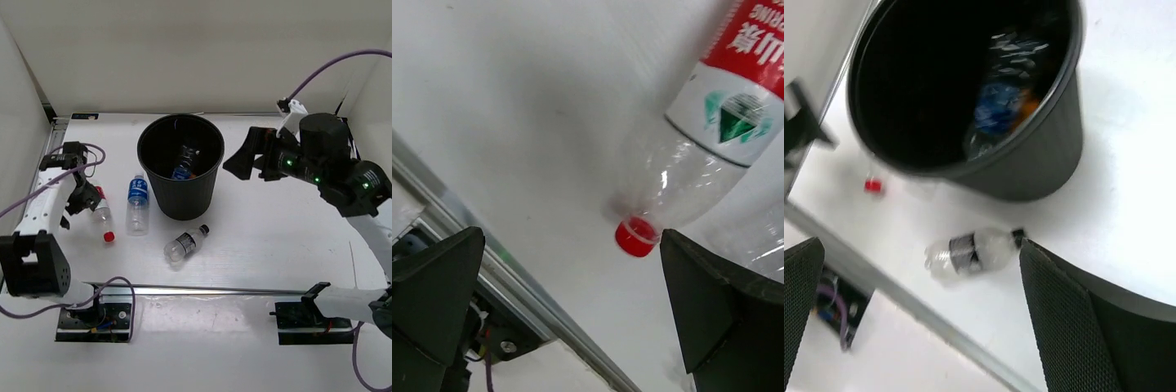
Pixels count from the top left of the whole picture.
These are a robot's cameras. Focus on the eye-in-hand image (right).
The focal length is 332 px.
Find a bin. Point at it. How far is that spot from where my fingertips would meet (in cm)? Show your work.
Where the fingertips would meet: at (920, 244), depth ≈ 14.9 cm
Bin: at (1036, 169), depth ≈ 36.0 cm
Forward = object depth − fingertip depth = 36.0 − 14.9 = 21.1 cm
Right of the fingertips ≈ 11.8 cm
Down from the fingertips ≈ -5.9 cm
Straight-line distance = √(forward² + right² + down²) = √(21.1² + 11.8² + (-5.9)²) = 24.9 cm
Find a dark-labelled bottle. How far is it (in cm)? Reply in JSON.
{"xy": [973, 252], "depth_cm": 48.1}
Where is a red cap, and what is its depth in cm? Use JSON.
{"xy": [873, 186], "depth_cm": 63.3}
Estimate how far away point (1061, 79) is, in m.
0.246
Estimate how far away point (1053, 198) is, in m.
0.491
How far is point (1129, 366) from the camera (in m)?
0.065
